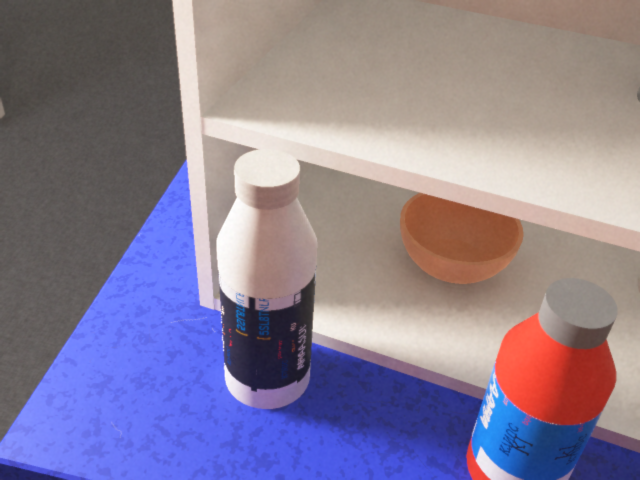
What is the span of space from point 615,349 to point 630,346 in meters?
0.011

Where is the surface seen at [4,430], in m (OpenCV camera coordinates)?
(-0.556, 0.336, 1.267)

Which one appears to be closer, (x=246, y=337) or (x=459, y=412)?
(x=246, y=337)

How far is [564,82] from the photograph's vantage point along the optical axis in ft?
1.377

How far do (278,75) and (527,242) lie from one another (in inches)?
8.83

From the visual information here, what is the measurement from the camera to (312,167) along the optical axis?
57.5cm

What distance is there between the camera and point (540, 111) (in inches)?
15.47

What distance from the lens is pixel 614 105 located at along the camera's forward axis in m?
0.402

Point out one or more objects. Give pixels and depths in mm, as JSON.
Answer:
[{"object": "bowl", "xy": [458, 239], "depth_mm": 509}]

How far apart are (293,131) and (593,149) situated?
0.153 m

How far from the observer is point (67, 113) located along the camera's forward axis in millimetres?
2068

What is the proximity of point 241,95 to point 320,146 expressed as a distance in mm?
64

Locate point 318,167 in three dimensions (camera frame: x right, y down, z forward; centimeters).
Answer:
(-0.1, -5.8, 57.5)

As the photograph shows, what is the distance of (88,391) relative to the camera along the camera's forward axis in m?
0.413

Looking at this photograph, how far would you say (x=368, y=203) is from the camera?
1.780 ft

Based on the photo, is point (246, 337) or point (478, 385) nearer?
point (246, 337)

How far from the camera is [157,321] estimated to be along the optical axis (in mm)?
456

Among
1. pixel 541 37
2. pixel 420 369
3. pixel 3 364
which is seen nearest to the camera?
pixel 420 369
